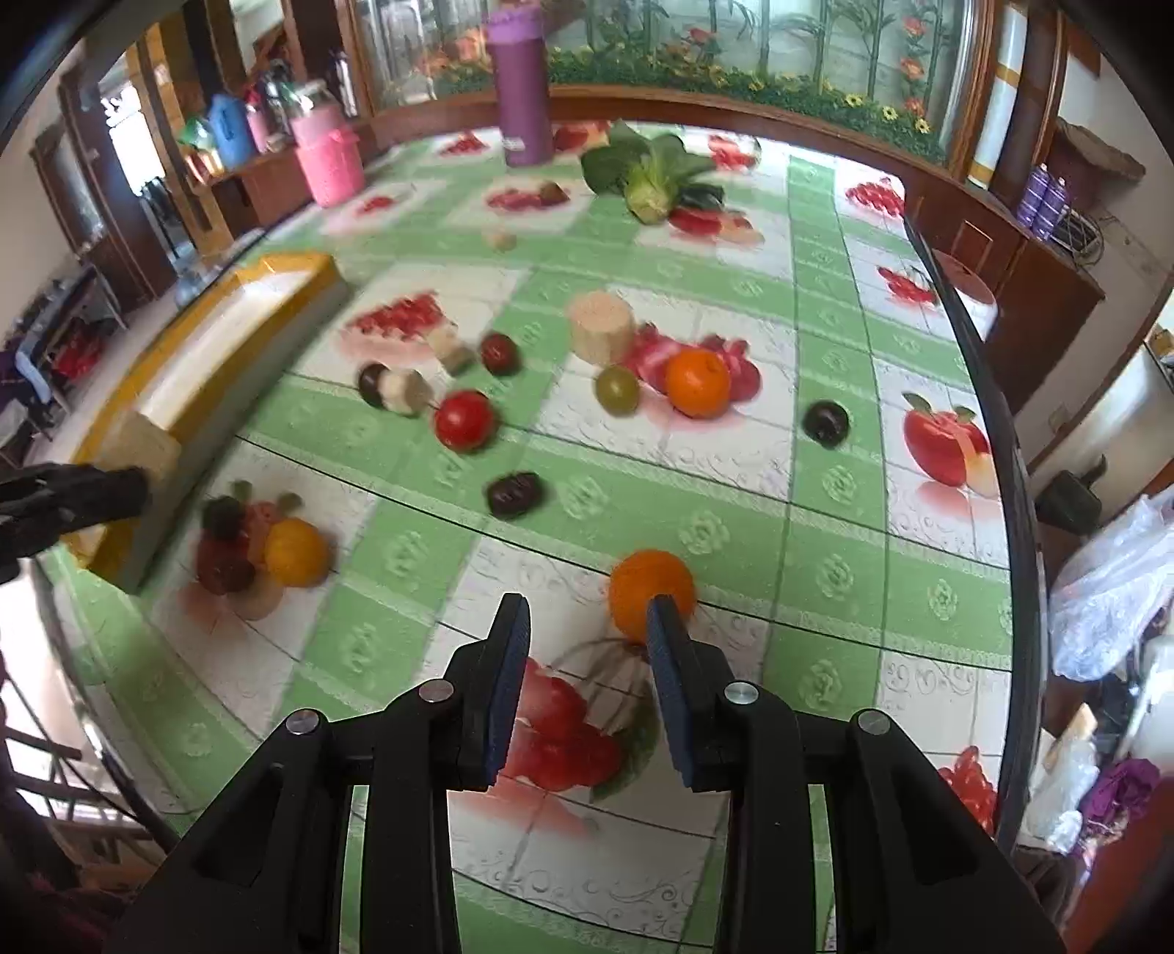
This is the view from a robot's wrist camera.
From which side of the photo should a sideways-moving cover start so that the green fruit located at (617, 389) stays visible longer than the small orange located at (295, 544), right or left?
=> Left.
If the small orange located at (295, 544) were nudged slightly rightward in the image, would it get farther sideways from the green fruit located at (617, 389)?
=> No.
If the pink basket located at (332, 164) were shoved to the left across the picture, would it head toward the edge or the middle?
=> The edge.
